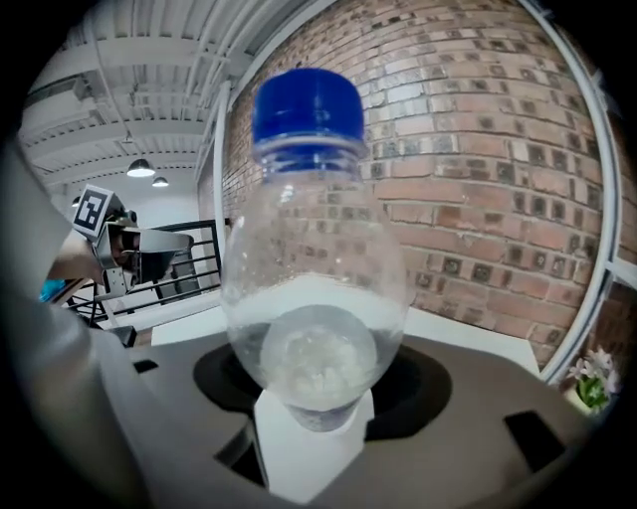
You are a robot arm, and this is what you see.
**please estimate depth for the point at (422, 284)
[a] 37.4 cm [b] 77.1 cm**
a

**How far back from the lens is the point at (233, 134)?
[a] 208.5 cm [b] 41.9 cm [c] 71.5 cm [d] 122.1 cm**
d

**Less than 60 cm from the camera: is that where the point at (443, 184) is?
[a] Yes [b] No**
a

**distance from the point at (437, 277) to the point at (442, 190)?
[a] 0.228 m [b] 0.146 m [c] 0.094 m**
a

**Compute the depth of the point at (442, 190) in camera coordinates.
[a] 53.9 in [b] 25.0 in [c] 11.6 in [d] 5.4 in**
c

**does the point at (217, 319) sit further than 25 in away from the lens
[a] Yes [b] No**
b

